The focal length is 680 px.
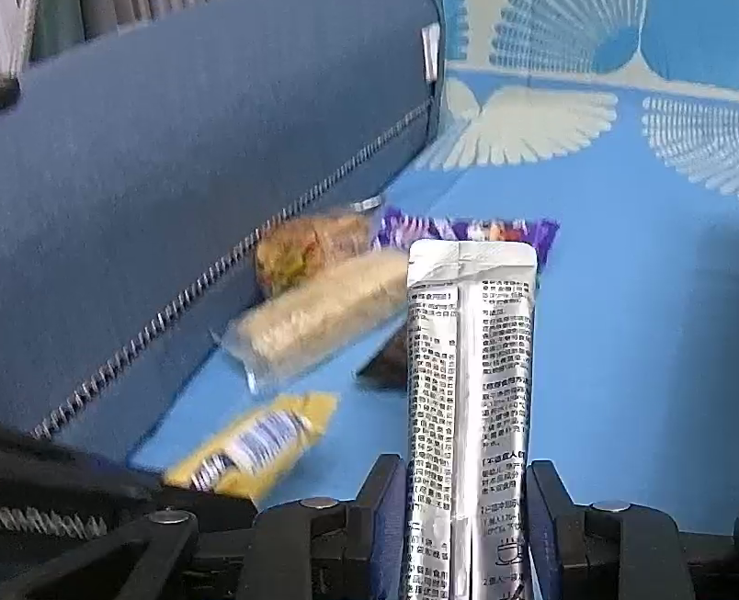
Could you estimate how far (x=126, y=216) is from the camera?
341 millimetres

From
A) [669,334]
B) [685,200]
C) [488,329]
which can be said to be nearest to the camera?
[488,329]

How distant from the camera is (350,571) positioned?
9.4 cm

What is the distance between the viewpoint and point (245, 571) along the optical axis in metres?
0.079

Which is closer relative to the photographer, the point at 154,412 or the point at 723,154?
the point at 154,412

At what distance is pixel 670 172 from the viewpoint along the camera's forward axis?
1.693ft

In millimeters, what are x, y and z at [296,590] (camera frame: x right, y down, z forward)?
(-9, 33, 74)

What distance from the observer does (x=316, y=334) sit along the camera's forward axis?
37.2 centimetres

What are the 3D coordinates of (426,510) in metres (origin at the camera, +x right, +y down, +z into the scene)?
(0.011, 0.043, 0.137)

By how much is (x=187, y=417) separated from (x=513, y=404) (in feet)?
0.816

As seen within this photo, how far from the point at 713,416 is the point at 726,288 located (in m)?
0.116

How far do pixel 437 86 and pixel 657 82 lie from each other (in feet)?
0.693

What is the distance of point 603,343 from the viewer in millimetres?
358

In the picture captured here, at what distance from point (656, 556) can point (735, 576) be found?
0.044 ft

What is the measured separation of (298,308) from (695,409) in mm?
216

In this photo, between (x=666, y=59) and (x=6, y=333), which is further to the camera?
(x=666, y=59)

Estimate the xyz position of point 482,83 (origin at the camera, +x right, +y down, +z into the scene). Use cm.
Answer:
(10.9, -21.8, 65.9)

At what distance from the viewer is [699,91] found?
0.559 meters

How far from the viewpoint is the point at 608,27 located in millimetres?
579

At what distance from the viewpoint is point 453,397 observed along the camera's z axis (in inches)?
6.10

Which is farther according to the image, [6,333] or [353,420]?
[353,420]

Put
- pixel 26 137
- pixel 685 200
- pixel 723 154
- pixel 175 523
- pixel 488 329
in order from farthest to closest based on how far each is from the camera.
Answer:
pixel 723 154
pixel 685 200
pixel 26 137
pixel 488 329
pixel 175 523

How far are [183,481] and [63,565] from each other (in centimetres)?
15.8
